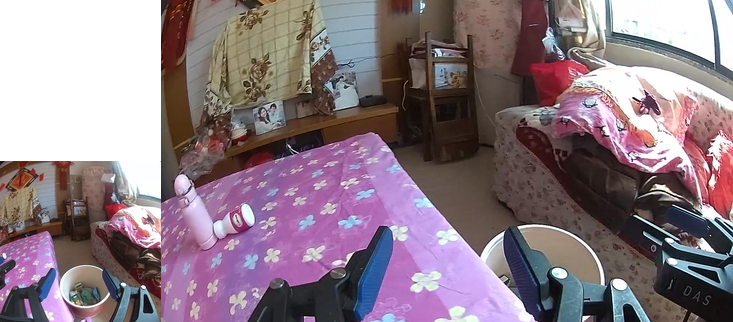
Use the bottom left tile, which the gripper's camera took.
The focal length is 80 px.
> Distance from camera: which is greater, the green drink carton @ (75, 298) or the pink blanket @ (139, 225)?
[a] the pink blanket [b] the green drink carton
a
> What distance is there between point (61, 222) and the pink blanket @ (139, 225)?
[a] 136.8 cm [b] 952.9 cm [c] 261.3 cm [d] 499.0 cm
a
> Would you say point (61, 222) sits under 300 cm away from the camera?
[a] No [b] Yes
b
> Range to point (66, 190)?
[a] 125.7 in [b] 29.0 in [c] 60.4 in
c
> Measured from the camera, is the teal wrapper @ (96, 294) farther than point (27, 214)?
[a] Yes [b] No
b
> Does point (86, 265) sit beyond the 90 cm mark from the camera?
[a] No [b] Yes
a
